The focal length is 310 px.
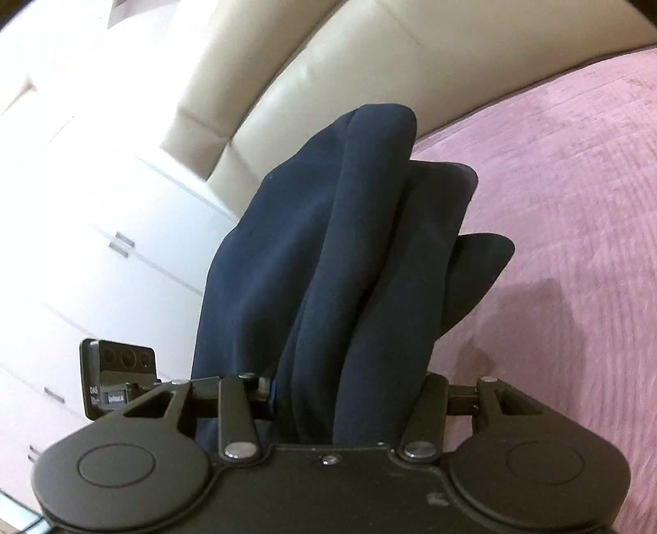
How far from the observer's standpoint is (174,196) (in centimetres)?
151.3

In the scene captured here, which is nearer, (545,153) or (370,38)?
(545,153)

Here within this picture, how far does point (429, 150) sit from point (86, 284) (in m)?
1.619

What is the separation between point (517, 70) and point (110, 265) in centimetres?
176.9

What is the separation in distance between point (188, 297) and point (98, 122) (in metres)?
1.252

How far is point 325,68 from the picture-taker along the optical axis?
541mm

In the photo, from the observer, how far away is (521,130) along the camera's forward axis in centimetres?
37.5

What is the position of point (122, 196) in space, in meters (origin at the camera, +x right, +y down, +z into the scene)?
(-1.180, -0.497, 1.358)

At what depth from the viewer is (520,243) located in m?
0.297

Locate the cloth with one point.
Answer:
(481,267)

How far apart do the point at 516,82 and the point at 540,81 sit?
2.06 inches

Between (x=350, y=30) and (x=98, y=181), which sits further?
(x=98, y=181)

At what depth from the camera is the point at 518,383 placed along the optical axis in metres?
0.231

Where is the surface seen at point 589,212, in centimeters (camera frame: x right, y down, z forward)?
(26.7, -7.7, 23.2)

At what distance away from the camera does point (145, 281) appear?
4.498 ft

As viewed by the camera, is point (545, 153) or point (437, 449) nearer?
point (437, 449)

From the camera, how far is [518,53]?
344mm

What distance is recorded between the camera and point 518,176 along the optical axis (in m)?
0.342
